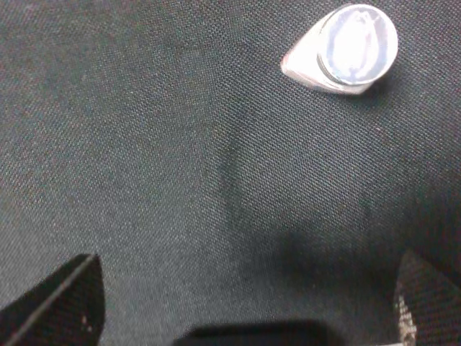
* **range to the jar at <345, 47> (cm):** 17.5
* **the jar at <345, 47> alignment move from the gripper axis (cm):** right: 4.1; up: 5.5
